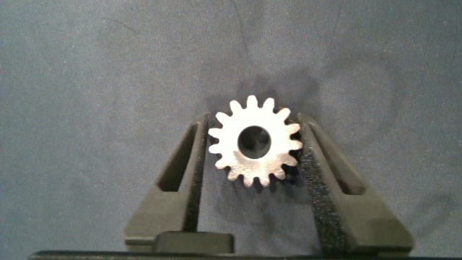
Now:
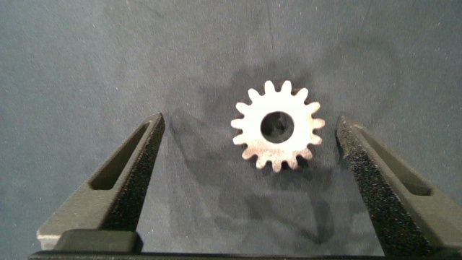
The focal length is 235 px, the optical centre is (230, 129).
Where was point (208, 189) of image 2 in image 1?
hidden
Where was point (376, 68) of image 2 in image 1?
[353, 68]
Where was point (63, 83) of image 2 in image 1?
[47, 103]
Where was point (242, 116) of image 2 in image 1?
[220, 127]
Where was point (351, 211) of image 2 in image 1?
hidden
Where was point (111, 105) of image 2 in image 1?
[94, 122]
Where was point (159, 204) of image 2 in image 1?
hidden
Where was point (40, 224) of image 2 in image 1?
[30, 245]
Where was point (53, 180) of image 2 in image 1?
[42, 199]
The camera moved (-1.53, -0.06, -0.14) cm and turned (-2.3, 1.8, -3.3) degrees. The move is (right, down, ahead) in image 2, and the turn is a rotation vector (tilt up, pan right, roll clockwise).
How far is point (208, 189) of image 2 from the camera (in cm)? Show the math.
Match in image 1: hidden, so can't triangulate
Depth ≈ 14.4 cm
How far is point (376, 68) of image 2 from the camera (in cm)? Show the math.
Match in image 1: (353, 68)
Lens distortion: small
With the camera's turn undone = (353, 68) rotated by (2.3, -1.8, 3.3) degrees = (349, 66)
Shift in x = 349 - 376 = -27 px
Pixels from centre = 349 - 230 = 119 px
Depth = (focal length × move right - pixels from centre × move ahead) / shift = (235 × (-1.53) - 119 × (-0.14)) / (-27) = (-359.55 - (-16.66)) / (-27) = -342.89 / (-27) = 12.7 cm
